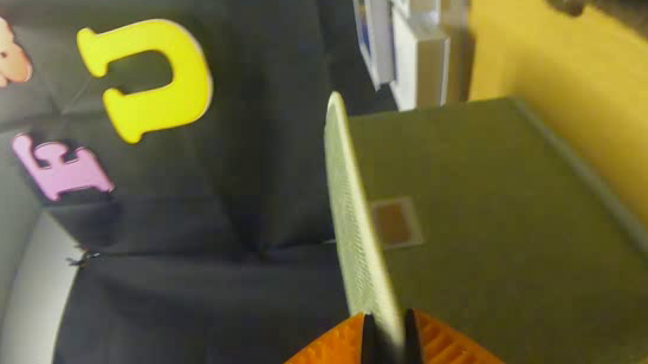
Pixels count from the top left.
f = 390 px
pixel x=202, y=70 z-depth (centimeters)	83
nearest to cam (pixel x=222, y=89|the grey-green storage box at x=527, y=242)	grey-green storage box at x=527, y=242
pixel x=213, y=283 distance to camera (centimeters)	113
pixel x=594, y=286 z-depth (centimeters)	15
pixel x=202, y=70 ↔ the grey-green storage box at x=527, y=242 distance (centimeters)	83
